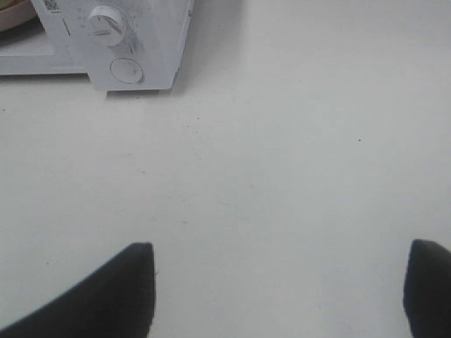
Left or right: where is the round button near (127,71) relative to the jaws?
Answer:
left
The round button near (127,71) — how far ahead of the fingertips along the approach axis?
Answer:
40.7 cm
